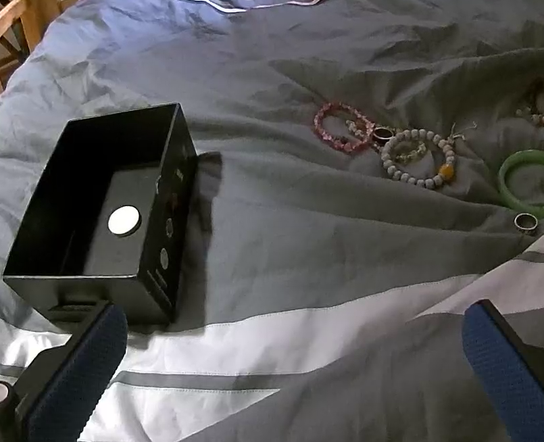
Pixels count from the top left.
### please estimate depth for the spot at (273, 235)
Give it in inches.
Somewhere near 12.3in.

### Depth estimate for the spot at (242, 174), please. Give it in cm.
Around 36.4cm.

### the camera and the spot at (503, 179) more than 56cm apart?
No.

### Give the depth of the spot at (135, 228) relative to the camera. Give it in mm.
346mm.

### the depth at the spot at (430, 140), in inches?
About 13.9in.

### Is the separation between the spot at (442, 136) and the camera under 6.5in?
No.

